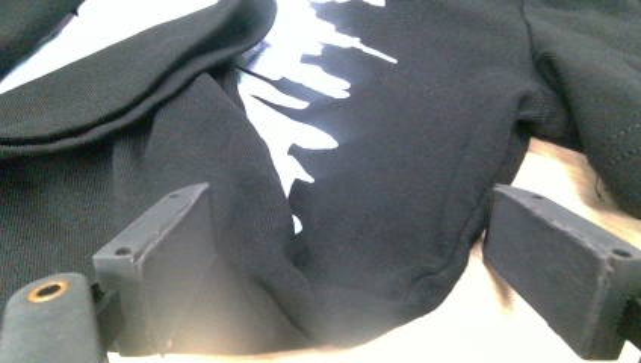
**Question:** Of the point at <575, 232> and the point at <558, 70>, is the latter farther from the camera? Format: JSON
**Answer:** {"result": true}

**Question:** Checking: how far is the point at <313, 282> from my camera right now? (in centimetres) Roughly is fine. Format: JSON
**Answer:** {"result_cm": 8}

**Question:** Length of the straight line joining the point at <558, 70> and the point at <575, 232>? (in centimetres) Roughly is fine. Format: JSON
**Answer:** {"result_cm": 7}

